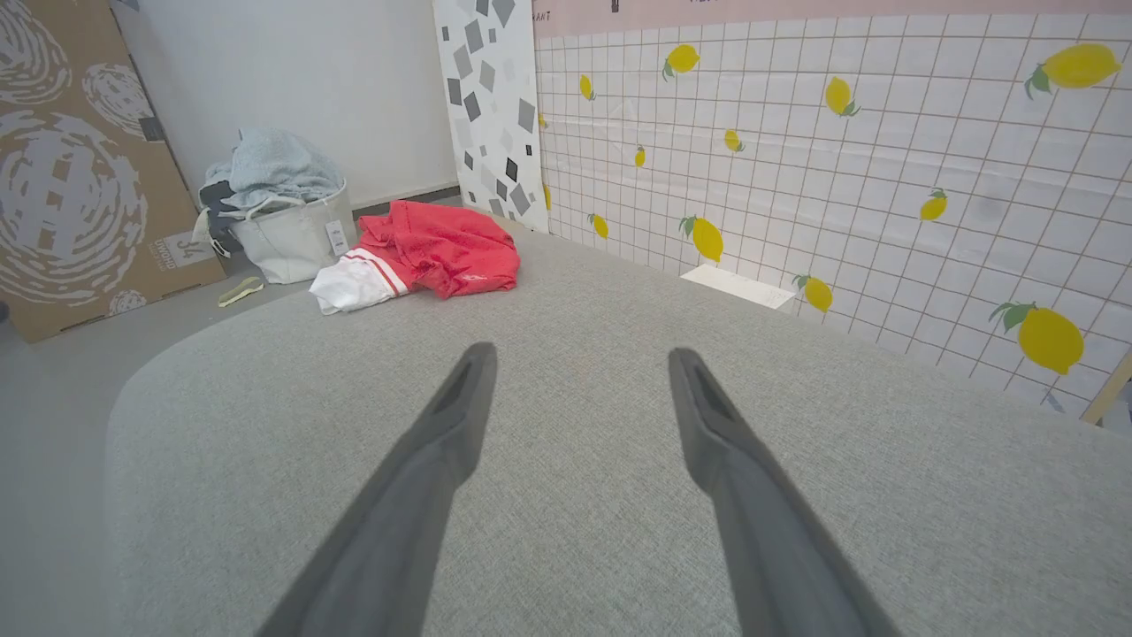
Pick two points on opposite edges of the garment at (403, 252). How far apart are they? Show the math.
Real span ≈ 20.2 cm
Edges: (338, 261), (511, 238)
Apparent span = sqrt((511 - 338)^2 + (261 - 238)^2) = 175 px
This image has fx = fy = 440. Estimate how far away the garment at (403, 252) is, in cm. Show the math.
Distance from the camera = focal length * real span / apparent span = 440 * 20.2 / 175 = 50.8 cm
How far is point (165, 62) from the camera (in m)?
1.297
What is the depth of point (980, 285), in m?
0.647
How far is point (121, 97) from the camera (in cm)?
122.0
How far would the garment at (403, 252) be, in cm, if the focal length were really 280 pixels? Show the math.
Distance from the camera = focal length * real span / apparent span = 280 * 20.2 / 175 = 32.3 cm
